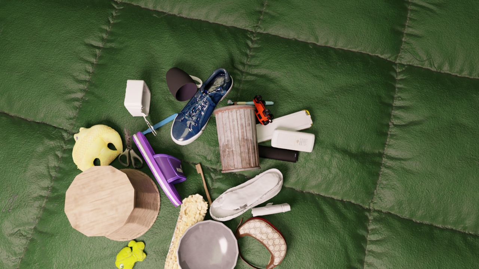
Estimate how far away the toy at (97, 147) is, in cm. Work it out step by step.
Opposite edges: (72, 149), (122, 149)
Real size across the view ≈ 16.2 cm
Size in pixels = 122 − 72 = 50 px
Focal length ≈ 340 px
Depth = focal length × real size / size in pixels = 340 × 16.2 / 50 = 110.2 cm
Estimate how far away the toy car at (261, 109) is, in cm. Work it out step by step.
Opposite edges: (254, 97), (268, 123)
Real size across the view ≈ 9.5 cm
Size in pixels = √((268 − 254)² + (123 − 97)²) = 30 px
Depth = focal length × real size / size in pixels = 340 × 9.5 / 30 = 107.7 cm
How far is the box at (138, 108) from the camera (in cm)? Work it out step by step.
Opposite edges: (143, 80), (151, 132)
Real size across the view ≈ 16.7 cm
Size in pixels = √((151 − 143)² + (132 − 80)²) = 53 px
Depth = focal length × real size / size in pixels = 340 × 16.7 / 53 = 107.1 cm
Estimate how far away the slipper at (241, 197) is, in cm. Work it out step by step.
Opposite edges: (209, 214), (282, 177)
Real size across the view ≈ 24.9 cm
Size in pixels = √((282 − 209)² + (214 − 177)²) = 82 px
Depth = focal length × real size / size in pixels = 340 × 24.9 / 82 = 103.2 cm
